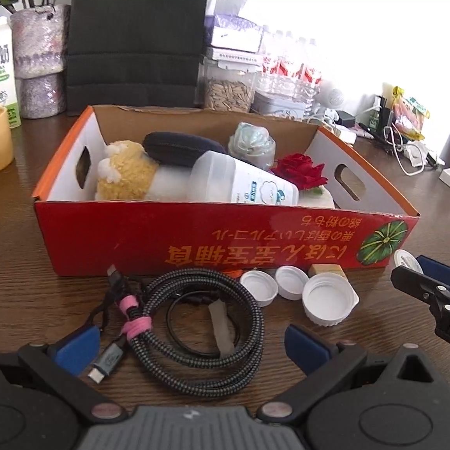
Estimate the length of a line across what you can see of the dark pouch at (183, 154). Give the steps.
Physical size ≈ 2.8 cm
Edges: (182, 166), (185, 133)
Apparent size = √((185 − 182)² + (166 − 133)²) = 33 px
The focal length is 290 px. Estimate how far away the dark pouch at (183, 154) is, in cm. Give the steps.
Depth = focal length × physical size ÷ apparent size = 290 × 2.8 ÷ 33 = 24.6 cm
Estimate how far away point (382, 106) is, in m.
0.640
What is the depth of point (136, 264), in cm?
21.0
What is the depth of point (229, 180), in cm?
20.2
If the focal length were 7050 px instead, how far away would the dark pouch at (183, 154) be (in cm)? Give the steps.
Depth = focal length × physical size ÷ apparent size = 7050 × 2.8 ÷ 33 = 598.2 cm
